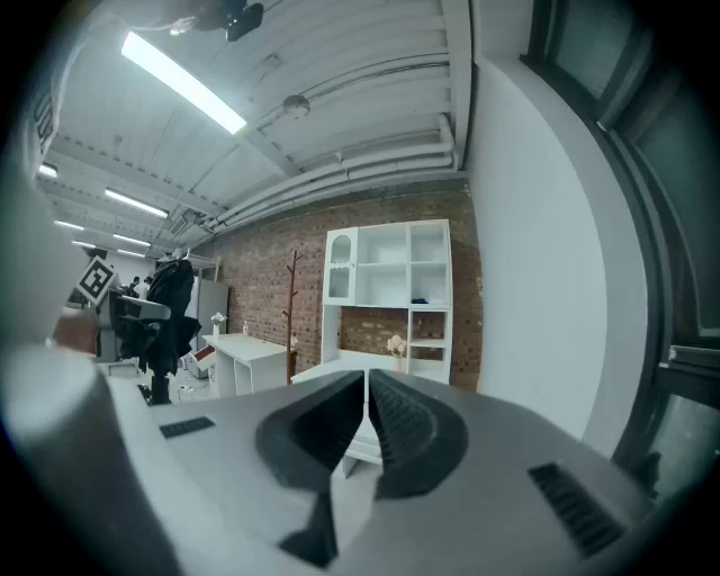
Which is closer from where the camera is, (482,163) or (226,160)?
(482,163)

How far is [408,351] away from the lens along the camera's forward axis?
1.124 meters

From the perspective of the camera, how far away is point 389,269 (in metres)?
1.410

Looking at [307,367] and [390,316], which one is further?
[307,367]

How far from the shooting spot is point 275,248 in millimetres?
2132

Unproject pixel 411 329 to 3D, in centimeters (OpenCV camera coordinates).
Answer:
(32.4, 29.6, 115.4)

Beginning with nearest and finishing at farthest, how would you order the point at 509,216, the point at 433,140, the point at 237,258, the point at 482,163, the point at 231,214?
the point at 509,216, the point at 482,163, the point at 433,140, the point at 231,214, the point at 237,258

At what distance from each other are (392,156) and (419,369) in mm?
1764

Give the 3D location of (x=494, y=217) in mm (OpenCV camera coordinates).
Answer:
(896, -482, 962)

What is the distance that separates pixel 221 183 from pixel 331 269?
2.438m

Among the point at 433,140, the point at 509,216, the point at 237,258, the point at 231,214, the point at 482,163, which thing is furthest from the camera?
the point at 237,258

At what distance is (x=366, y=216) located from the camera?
1.719 meters

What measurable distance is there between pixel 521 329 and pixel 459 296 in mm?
685

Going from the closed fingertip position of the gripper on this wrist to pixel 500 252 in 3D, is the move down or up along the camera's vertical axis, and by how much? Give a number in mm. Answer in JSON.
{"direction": "up", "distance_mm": 278}

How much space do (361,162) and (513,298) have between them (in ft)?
5.093

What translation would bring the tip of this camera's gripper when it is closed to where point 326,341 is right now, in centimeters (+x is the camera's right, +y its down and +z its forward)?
(-32.3, 41.5, 129.4)

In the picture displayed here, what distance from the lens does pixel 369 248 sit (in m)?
1.570

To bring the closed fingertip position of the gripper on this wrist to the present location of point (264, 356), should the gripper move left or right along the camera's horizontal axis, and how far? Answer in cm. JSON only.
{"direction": "left", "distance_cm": 94.3}

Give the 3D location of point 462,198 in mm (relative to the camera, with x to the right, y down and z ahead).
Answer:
(948, -861, 1405)

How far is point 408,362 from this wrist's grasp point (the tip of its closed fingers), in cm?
116.6

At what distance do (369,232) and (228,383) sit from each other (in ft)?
7.988

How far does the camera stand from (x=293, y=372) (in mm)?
1782

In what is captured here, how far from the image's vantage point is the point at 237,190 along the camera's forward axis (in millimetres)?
2124

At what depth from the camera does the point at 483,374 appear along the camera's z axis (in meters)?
1.106

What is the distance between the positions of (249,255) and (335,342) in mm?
2008

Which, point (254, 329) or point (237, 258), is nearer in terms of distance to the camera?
point (254, 329)

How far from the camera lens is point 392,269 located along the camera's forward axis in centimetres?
140.6
